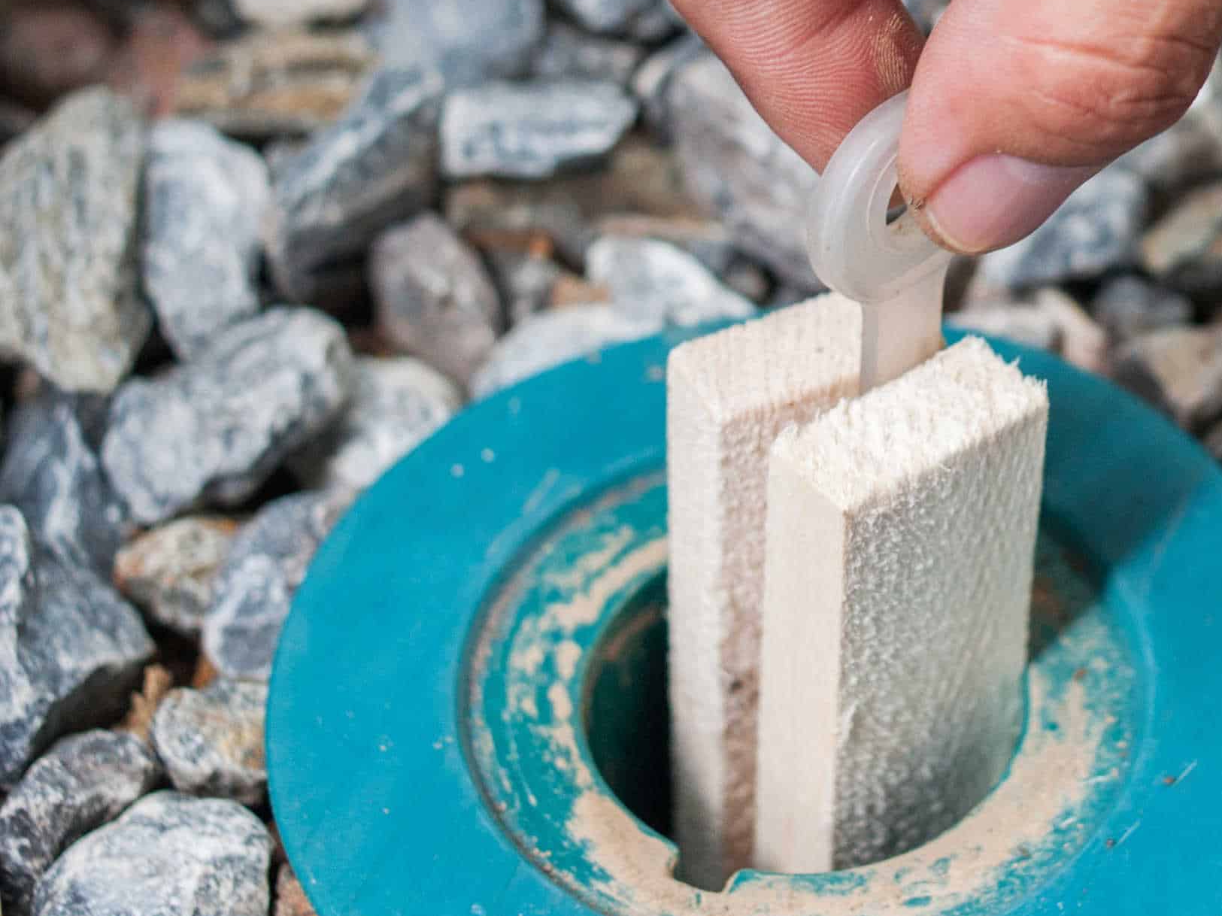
[request] What distance separates the white plastic clip located at <878, 248> from the camera?
[reply] I'd estimate 44.2 centimeters.
[request] what is distance between the white plastic clip located at <878, 248> and the spot at <483, 153>
[reply] ~16.2 centimeters
[request] Given the pale wood block located at <732, 546> and the spot at <1097, 14>, return the one closer to the camera.
[reply] The spot at <1097, 14>, by the look of it.
[request] i need the depth for the spot at <178, 718>
[reply] I'd say 48.8 centimeters.
[request] Estimate the camera's range to the spot at <483, 153>.
[reply] Roughly 58.6 centimeters from the viewpoint.
[request] How far is the spot at <1117, 319> from me, looking through this camera?
[reply] 57.5 centimeters, roughly.
[request] From the pale wood block located at <732, 546>, how far is the spot at <178, 718>?
[reply] My estimate is 8.5 centimeters.
